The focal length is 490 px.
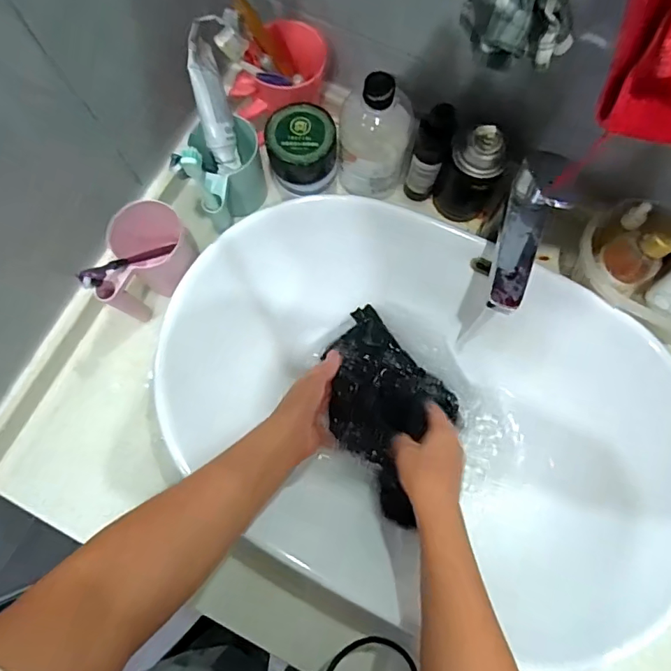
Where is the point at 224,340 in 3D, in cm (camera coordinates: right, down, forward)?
(-13.1, 0.5, 57.4)

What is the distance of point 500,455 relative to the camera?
0.595 metres

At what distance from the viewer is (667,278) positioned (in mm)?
503

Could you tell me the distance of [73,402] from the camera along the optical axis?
54.5cm

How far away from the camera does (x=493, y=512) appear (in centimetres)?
57.7

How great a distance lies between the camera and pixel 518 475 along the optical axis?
576 mm

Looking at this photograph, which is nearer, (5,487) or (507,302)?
(507,302)

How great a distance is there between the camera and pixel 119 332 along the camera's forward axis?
1.843ft

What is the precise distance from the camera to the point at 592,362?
1.796ft

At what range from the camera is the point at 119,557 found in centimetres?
32.8

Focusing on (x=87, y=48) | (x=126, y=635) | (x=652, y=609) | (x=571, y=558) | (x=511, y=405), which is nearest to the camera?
(x=126, y=635)

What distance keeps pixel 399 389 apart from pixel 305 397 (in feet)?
0.536

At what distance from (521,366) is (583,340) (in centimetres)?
7.6

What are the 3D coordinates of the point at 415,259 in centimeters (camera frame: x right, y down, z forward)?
(10.1, -9.6, 61.4)

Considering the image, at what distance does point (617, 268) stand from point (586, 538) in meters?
0.285

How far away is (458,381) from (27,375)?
0.501 m

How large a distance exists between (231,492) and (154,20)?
0.442m

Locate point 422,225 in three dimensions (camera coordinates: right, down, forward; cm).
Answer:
(10.7, -13.5, 59.8)

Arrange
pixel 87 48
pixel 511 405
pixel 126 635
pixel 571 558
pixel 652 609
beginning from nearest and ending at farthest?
pixel 126 635 → pixel 87 48 → pixel 652 609 → pixel 571 558 → pixel 511 405

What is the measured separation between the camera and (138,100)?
492 millimetres

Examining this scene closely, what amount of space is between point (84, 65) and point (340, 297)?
0.353 m

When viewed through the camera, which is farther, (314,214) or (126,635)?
(314,214)

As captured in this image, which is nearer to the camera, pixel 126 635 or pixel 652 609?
pixel 126 635
